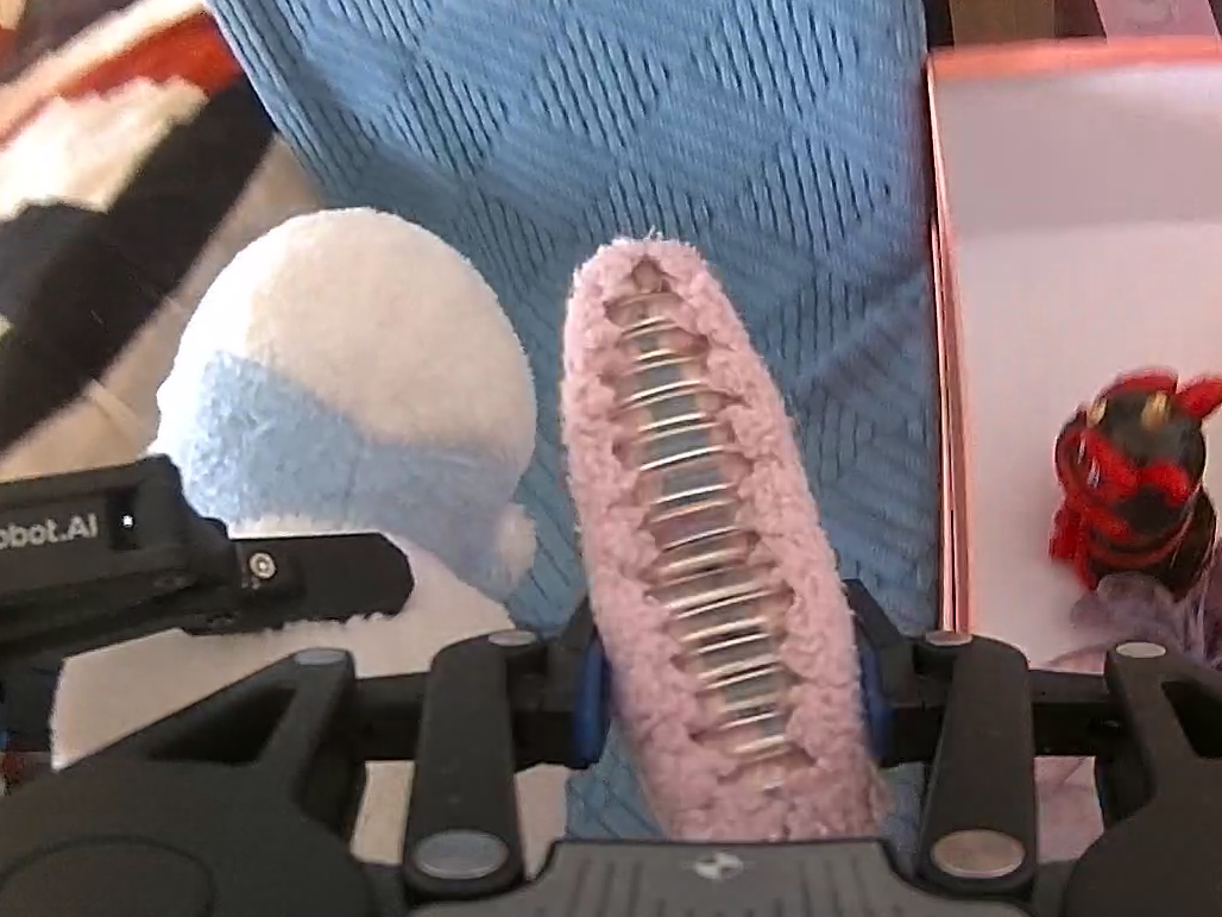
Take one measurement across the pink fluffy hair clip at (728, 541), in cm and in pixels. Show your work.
Real size ~ 3.2 cm
Edges: (583, 569), (820, 524)
Apparent size = sqrt((820 - 583)**2 + (569 - 524)**2) = 241 px
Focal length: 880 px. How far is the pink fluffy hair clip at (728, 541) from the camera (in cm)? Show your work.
Depth = focal length * real size / apparent size = 880 * 3.2 / 241 = 11.7 cm
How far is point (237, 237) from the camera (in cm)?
40.2
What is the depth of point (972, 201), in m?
0.399
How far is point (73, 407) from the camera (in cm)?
32.8
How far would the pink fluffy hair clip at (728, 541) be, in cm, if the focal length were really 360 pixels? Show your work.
Depth = focal length * real size / apparent size = 360 * 3.2 / 241 = 4.8 cm
